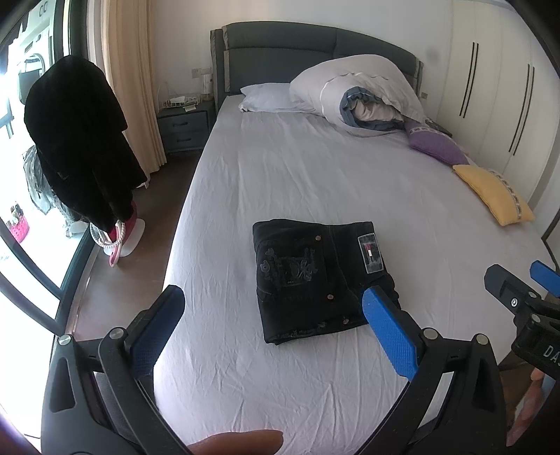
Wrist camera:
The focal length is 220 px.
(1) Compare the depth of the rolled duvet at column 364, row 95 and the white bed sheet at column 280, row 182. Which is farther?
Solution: The rolled duvet.
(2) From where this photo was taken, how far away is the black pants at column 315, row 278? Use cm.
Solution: Approx. 36.0 cm.
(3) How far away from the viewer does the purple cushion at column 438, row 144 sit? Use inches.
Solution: Approx. 33.9 in.
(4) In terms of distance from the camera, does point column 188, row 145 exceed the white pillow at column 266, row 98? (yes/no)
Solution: Yes.
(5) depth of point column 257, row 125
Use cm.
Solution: Approx. 92.8 cm.
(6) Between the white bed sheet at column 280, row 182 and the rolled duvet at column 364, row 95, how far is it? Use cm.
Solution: Approx. 70.2 cm.
